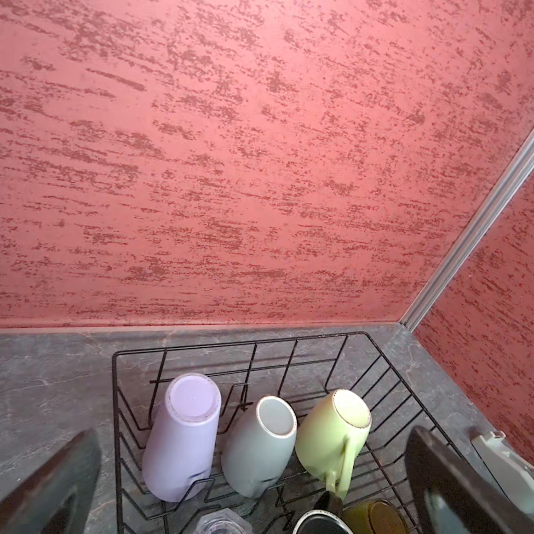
the lilac tumbler est. width (centimeters) = 6.9
distance between the mug at (333,432) and the lilac tumbler at (179,449) (centimeters) = 20.3
the lilac tumbler measured length (centimeters) = 14.3
